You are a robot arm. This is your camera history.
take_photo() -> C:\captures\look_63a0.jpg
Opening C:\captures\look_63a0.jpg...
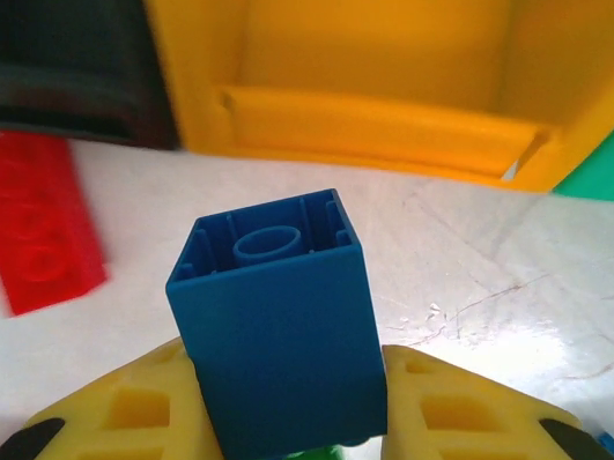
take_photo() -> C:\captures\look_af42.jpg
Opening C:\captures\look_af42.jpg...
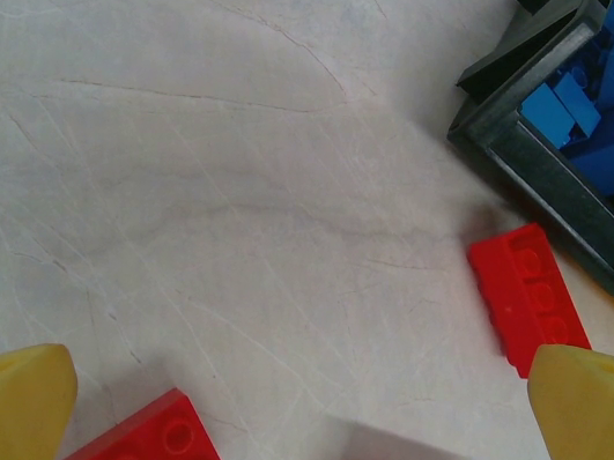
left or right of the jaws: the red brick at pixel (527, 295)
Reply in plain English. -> To bring the tool in line with the red brick at pixel (527, 295), nudge it right.
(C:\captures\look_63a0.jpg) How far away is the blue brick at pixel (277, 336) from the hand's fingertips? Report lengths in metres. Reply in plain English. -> The straight-line distance between the gripper tips and the blue brick at pixel (277, 336) is 0.024 m.
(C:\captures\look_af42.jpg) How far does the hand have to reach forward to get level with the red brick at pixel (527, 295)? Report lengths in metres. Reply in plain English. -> Depth-wise, along the approach, the red brick at pixel (527, 295) lies in front of the fingers by 0.090 m.
